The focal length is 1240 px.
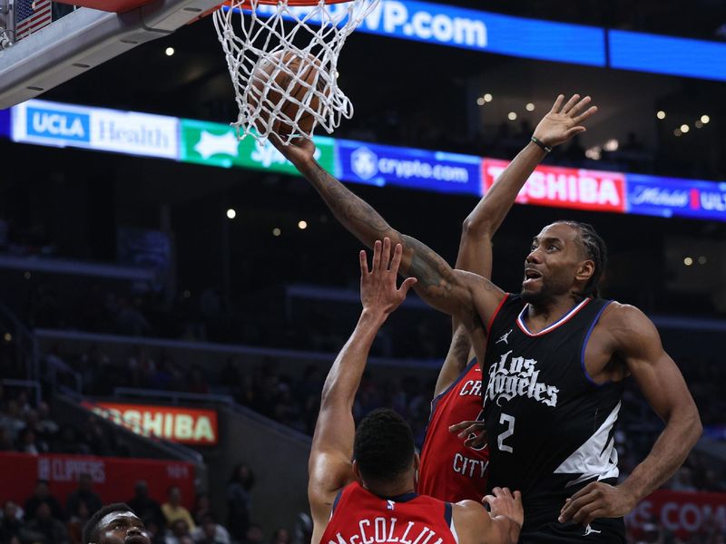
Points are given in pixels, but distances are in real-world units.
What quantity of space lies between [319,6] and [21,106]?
1493 centimetres

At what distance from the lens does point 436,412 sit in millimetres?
4473

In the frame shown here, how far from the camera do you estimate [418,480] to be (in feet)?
14.7

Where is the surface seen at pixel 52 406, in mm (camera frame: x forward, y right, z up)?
(16391, -4117, -1785)

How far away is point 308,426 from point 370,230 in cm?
1432

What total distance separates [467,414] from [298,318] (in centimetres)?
2020

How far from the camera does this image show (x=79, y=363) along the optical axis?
18.3 m

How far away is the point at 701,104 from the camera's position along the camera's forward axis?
94.8ft

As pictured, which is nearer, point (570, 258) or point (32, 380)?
point (570, 258)

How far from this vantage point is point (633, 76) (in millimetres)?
28047

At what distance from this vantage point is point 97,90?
24578mm

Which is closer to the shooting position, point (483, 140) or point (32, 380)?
point (32, 380)

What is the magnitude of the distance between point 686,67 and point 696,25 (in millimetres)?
4524

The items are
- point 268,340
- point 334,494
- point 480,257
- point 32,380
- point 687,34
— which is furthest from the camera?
point 687,34

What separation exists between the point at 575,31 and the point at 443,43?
9.67ft

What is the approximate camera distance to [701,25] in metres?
28.9

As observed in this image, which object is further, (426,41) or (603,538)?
(426,41)

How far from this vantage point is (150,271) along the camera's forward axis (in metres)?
23.7

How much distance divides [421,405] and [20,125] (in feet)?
24.5

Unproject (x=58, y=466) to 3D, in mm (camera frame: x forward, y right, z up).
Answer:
(13008, -3201, -2046)

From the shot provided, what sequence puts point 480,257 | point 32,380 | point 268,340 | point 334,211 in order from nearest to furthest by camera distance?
point 334,211 < point 480,257 < point 32,380 < point 268,340

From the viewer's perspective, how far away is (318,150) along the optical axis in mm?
19891

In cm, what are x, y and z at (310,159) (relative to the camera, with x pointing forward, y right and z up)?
(411, -17, 38)
